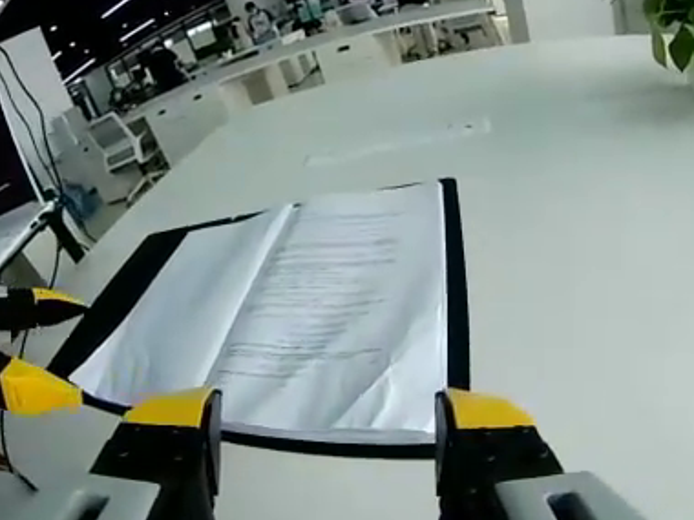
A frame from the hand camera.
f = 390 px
### Which object lies further away from the lens, the point at [614, 62] or the point at [152, 165]?
point at [152, 165]

### Do you think the point at [618, 66] or the point at [599, 462] is closer to the camera?
point at [599, 462]

### Judging from the image, how far is the point at [614, 62] from the point at [501, 374] in cm? A rough figure will do.
79

### Does the point at [483, 210] lie beyond 80 centimeters of the camera?
no

### Which is farther away in this picture, the point at [563, 117] or the point at [501, 374]?
point at [563, 117]

### How far do you reckon the point at [152, 165] is from the point at [563, 117] in cm? A rough figure will do.
333

### Could you work out the distance between the point at [483, 210] and the point at [618, 66] in cm? A rough figure will do.
60

